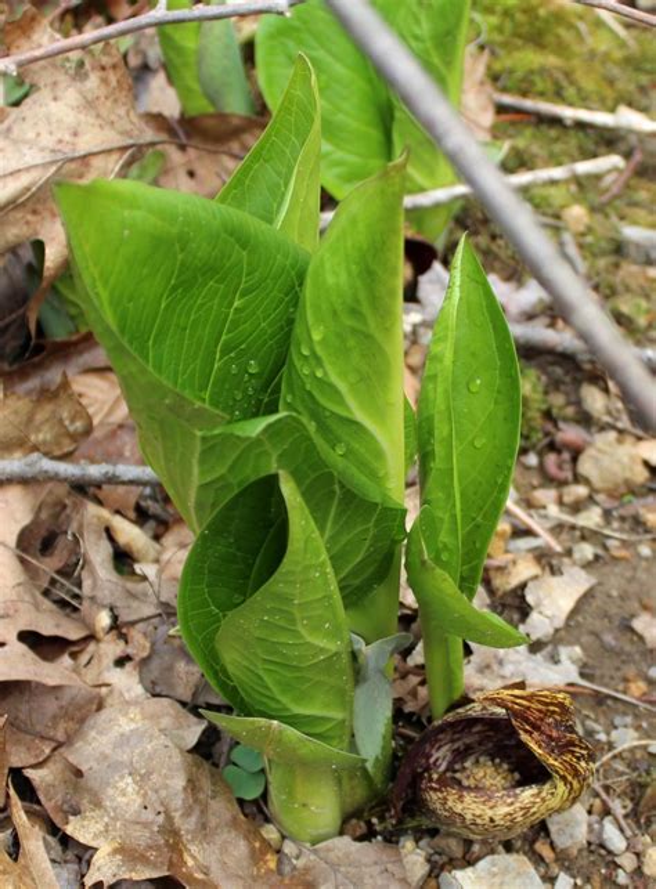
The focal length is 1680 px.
Query: From this vantage point, how far off is the skunk cabbage plant at pixel (306, 444) (m)? Return JSON.
Result: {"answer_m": 0.584}
Query: Please compute the straight-line distance between the green leaf at pixel (468, 423) and the small pebble at pixel (569, 830). Measure in m. Return JSON.
Result: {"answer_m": 0.201}
Query: Is it the case that the spot at pixel (573, 683) is closer to the camera than the green leaf at pixel (468, 423)? Return JSON.
Result: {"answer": false}
Query: What is the depth value of the spot at pixel (363, 358) (m)? Return JSON.
Result: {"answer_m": 0.591}
Query: does the camera sit more than 0.4 m from the small pebble at pixel (569, 830)
Return JSON.
Result: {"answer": true}
Query: What's the 3D distance the skunk cabbage plant at pixel (306, 444) to the spot at pixel (155, 85) (m)? Return JSON.
Result: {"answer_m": 0.571}
Query: Depth estimate for the spot at pixel (443, 555), please. Measure in m. Return JSON.
Result: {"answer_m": 0.652}
Query: what's the real distance the spot at pixel (573, 683) to the spot at pixel (443, 555)
Measure in m. Return JSON.
Result: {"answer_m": 0.171}
